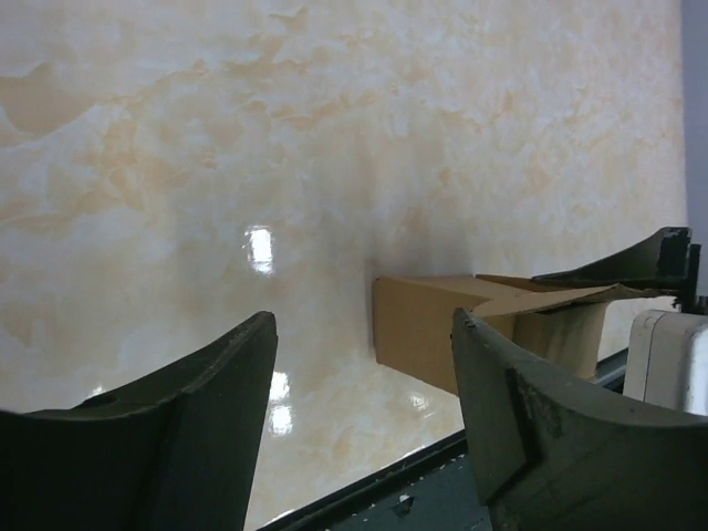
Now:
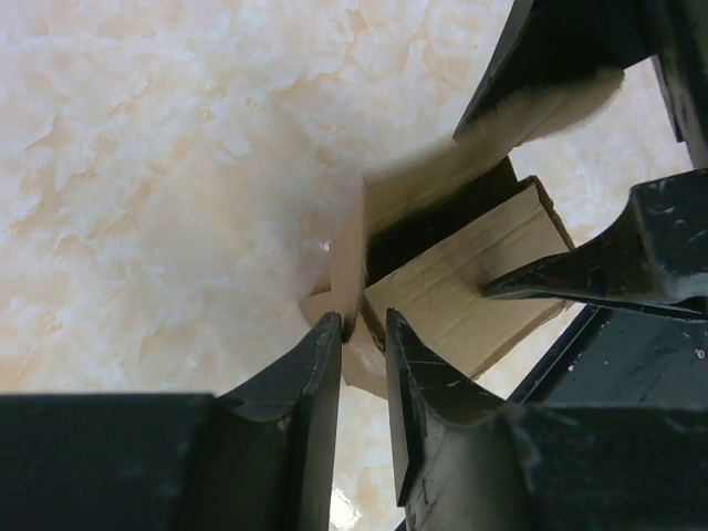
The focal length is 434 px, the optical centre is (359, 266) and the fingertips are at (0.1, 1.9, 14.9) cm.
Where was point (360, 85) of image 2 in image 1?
[488, 145]
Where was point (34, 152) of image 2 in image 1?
[274, 21]
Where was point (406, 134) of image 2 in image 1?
[496, 200]
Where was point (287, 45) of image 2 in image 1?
[462, 83]
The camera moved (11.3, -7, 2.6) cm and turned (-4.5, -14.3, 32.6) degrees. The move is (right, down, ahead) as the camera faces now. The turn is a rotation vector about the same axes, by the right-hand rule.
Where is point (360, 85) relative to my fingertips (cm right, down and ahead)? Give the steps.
In image 1: (488, 145)
Lens distortion: small
Without the rotation = (488, 145) rotated by (4.5, 14.3, -32.6) degrees = (507, 6)
Shift in x = 507 - 360 = 147 px
Pixels from centre = 507 - 359 = 148 px
Depth = (focal length · move right - pixels from centre · move ahead) / shift = (434 · 11.3 - 148 · 2.6) / 147 = (4904.2 - 384.8) / 147 = 4519.4 / 147 = 30.7 cm
Right of the camera = (x - centre x) · depth / focal length = (360 - 359) · 30.7 / 434 = 0.1 cm
Down from the camera = (y - centre y) · depth / focal length = (85 - 266) · 30.7 / 434 = -12.8 cm
Offset = (right, down, depth) - fingertips = (0.1, -12.8, 30.7) - (0.1, 1.9, 14.9) = (0.0, -14.7, 15.8) cm
Would closing now pinch that exact spot? no
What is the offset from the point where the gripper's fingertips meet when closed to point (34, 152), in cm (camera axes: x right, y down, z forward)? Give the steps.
In image 1: (274, 21)
Lens distortion: small
Without the rotation = (274, 21) rotated by (4.5, 14.3, -32.6) degrees = (251, 46)
Shift in x = 251 - 34 = 217 px
Pixels from centre = 251 - 359 = -108 px
Depth = (focal length · move right - pixels from centre · move ahead) / shift = (434 · 11.3 - (-108) · 2.6) / 217 = (4904.2 - (-280.8)) / 217 = 5185 / 217 = 23.9 cm
Right of the camera ≈ -18.2 cm
Down from the camera ≈ -6.4 cm
Offset = (right, down, depth) - fingertips = (-18.2, -6.4, 23.9) - (0.1, 1.9, 14.9) = (-18.3, -8.3, 9.0) cm
Would closing now pinch that exact spot? no
